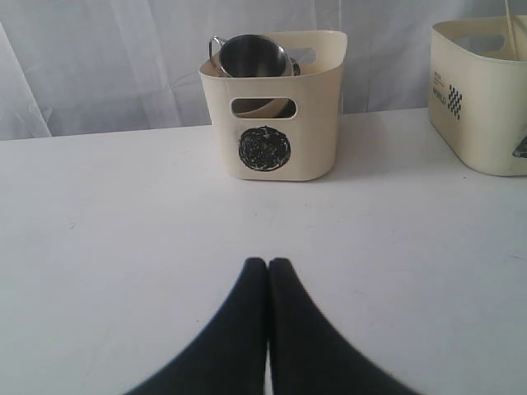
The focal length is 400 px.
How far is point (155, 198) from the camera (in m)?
0.526
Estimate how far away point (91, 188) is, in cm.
56.3
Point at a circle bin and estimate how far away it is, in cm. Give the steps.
Pixel: (293, 148)
Opposite edges: (207, 103), (338, 106)
Size in the image = √((338 − 207)² + (106 − 103)²) = 131 px
True size ≈ 15.8 cm
Distance = focal length × true size ÷ size in the image = 400 × 15.8 ÷ 131 = 48.2 cm
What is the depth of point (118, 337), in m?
0.334
